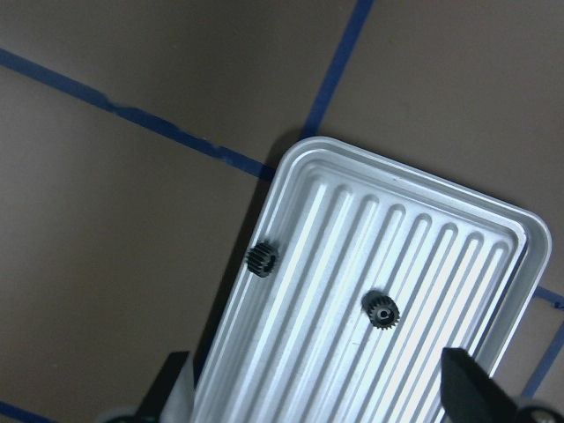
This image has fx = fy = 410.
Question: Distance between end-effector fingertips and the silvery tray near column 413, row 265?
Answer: 16.1 cm

